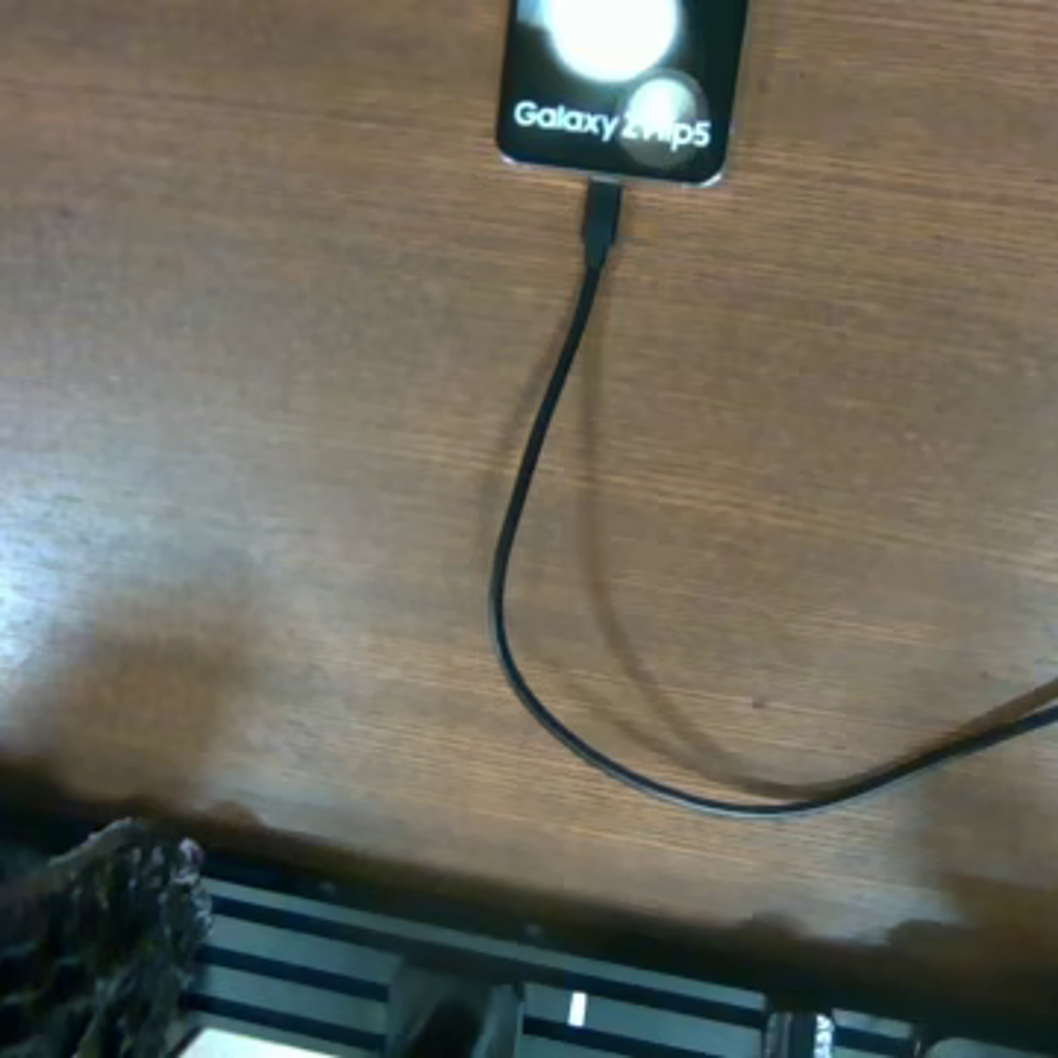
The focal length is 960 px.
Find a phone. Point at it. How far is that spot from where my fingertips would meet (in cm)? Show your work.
Where the fingertips would meet: at (648, 877), depth ≈ 9.5 cm
Phone: at (615, 63), depth ≈ 28.4 cm
Forward = object depth − fingertip depth = 28.4 − 9.5 = 18.9 cm
Right of the fingertips ≈ -1.0 cm
Down from the fingertips ≈ -17.4 cm
Distance = √(forward² + right² + down²) = √(18.9² + (-1.0)² + (-17.4)²) = 25.7 cm
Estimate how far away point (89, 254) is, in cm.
32.5
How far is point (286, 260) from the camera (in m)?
0.315
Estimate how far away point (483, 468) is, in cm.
31.6
